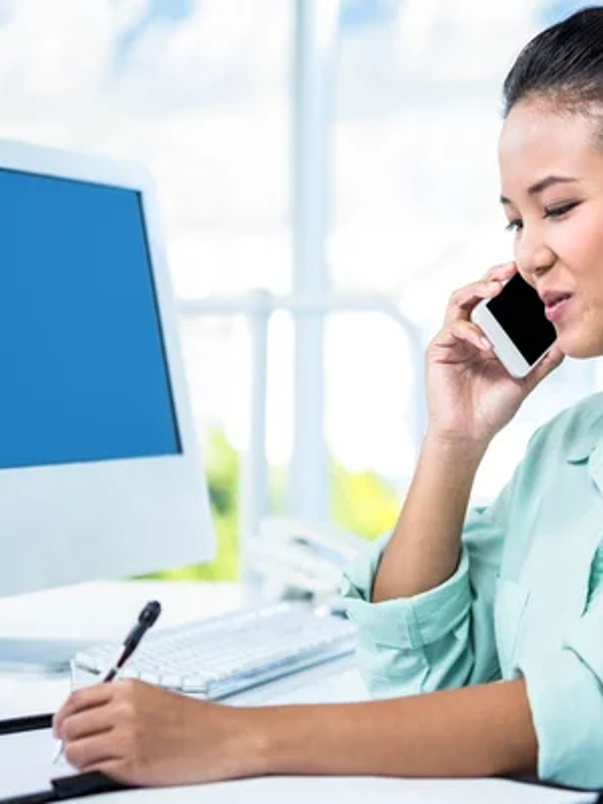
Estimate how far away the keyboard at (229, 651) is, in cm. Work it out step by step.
Endpoints: (71, 689), (353, 626)
True size ≈ 26.3 cm
Apparent size = sqrt((353 - 71)^2 + (689 - 626)^2) = 289 px
Focal length ≈ 1460 px
Depth = focal length * true size / apparent size = 1460 * 26.3 / 289 = 132.9 cm
